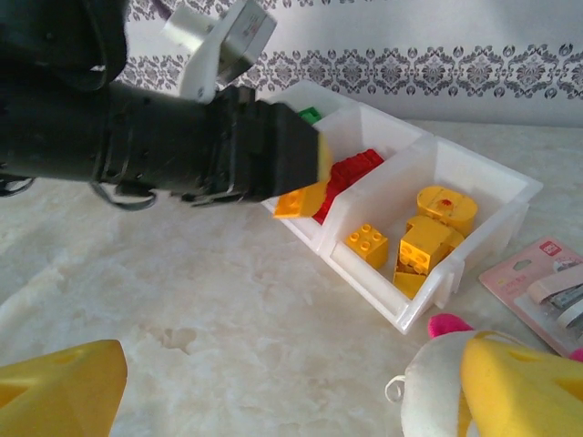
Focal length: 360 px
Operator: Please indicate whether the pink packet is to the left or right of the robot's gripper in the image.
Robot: right
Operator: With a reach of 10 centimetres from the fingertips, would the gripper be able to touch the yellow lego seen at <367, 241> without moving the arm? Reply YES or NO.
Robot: NO
